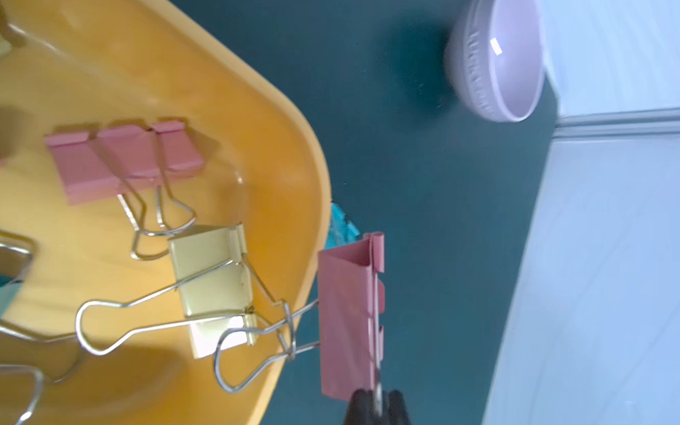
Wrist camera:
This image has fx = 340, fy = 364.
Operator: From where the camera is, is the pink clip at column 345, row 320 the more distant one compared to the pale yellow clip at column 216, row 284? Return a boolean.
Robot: False
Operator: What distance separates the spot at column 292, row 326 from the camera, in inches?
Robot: 6.5 in, roughly.
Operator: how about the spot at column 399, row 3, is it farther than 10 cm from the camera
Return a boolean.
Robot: True
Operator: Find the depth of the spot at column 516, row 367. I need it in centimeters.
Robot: Approximately 50.9 cm.
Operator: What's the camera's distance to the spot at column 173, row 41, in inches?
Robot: Depth: 5.2 in.
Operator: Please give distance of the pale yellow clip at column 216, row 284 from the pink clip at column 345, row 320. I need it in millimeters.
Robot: ~95 mm
